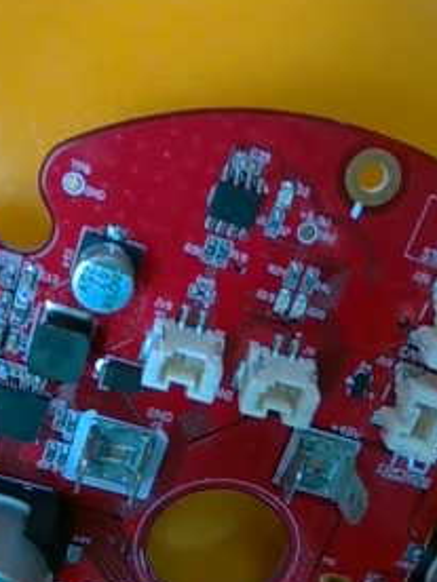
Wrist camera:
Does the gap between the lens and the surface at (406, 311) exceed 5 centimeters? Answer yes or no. yes
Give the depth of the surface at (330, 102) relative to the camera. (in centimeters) about 10.3 centimeters
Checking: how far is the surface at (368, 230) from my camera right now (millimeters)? about 91 millimeters
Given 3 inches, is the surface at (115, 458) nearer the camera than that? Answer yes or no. no
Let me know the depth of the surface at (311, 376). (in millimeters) about 91 millimeters
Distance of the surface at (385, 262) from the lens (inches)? about 3.6 inches
